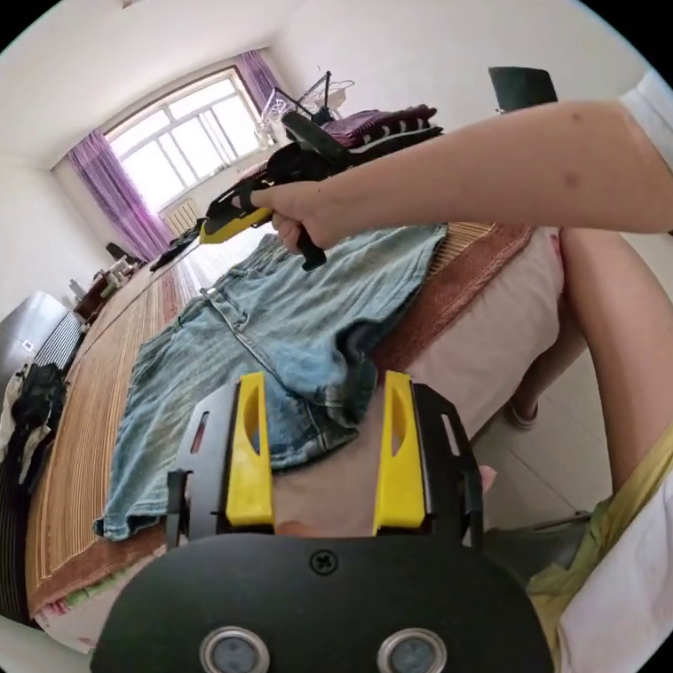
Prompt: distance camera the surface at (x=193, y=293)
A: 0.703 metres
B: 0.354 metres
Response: A

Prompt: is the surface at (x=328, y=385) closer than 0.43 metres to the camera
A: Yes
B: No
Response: A

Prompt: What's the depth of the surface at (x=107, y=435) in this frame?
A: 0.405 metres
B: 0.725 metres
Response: A

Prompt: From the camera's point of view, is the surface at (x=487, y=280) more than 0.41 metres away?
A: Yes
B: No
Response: B

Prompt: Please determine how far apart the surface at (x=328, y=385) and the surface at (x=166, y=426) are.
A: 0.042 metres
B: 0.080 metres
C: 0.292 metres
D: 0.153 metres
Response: C

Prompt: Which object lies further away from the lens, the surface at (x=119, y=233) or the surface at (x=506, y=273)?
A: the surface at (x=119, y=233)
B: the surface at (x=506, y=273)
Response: A

